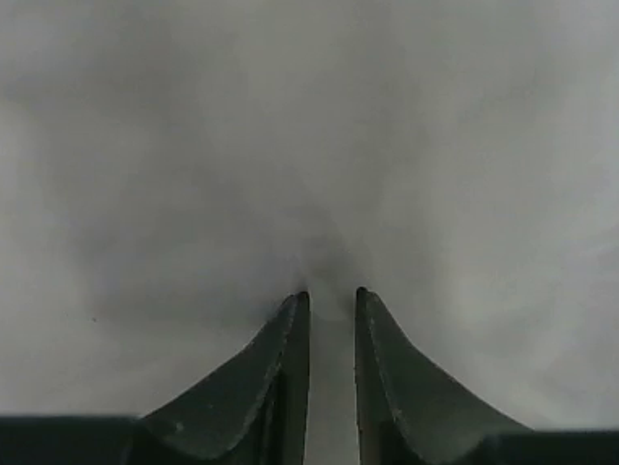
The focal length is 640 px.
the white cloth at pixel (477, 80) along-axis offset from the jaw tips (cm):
4.0
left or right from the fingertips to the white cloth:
right
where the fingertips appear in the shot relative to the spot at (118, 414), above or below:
above
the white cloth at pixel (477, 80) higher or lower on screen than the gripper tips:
higher
